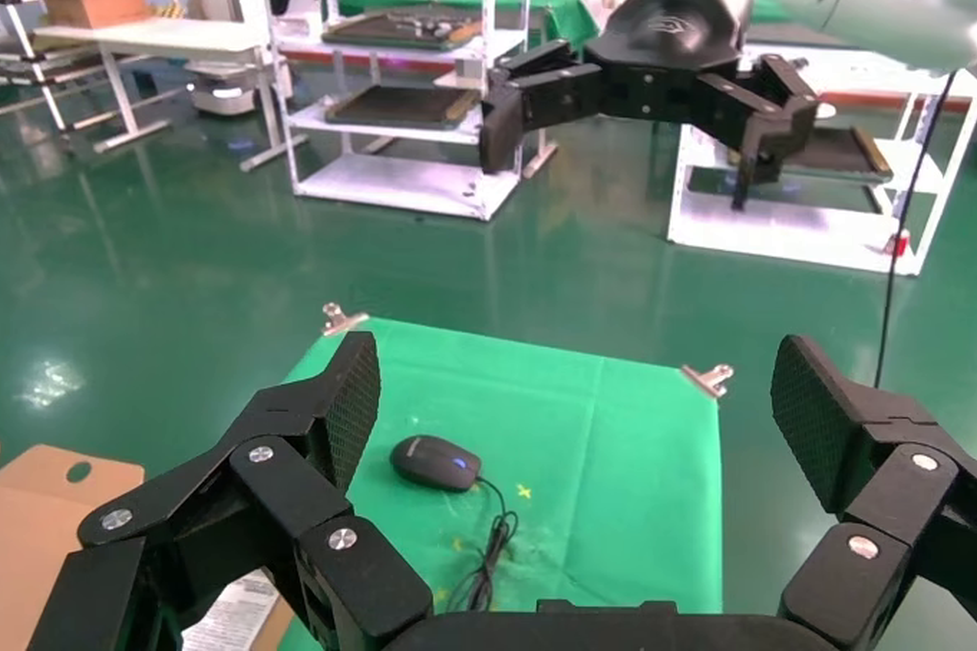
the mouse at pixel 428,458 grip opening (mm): 50
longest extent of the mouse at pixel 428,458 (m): 0.095
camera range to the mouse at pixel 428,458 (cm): 65.3
